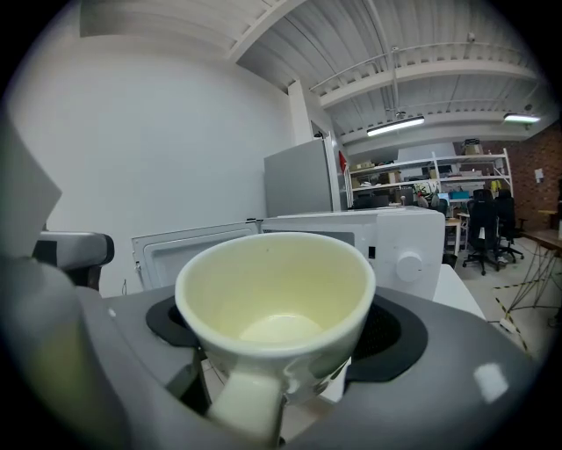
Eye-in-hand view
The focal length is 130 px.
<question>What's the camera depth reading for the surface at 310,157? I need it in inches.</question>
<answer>31.1 inches.</answer>
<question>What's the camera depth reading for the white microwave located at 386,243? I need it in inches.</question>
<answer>6.1 inches.</answer>
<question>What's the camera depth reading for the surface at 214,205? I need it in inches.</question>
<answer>32.1 inches.</answer>
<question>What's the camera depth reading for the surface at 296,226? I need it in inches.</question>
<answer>12.4 inches.</answer>
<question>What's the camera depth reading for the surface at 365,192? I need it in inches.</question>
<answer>122.7 inches.</answer>
